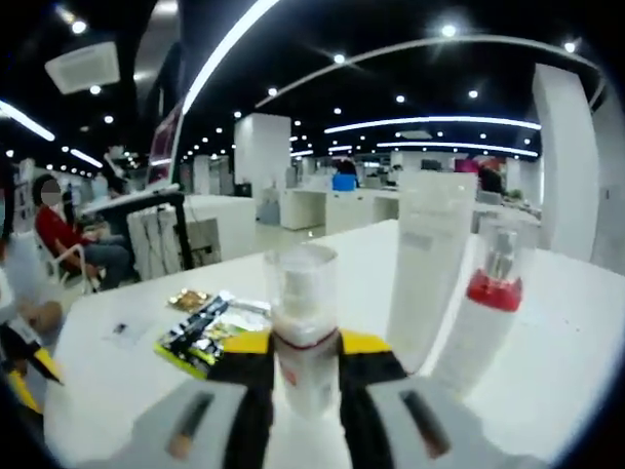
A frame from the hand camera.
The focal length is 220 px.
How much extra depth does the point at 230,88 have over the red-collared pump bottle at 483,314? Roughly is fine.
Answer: 3.0 m
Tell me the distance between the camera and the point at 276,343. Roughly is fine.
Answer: 0.1 m
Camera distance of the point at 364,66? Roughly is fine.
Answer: 2.4 m
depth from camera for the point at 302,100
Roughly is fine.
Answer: 3.9 m
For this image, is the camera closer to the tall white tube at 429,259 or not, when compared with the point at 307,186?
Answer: Yep
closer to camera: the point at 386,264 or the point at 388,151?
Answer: The point at 386,264
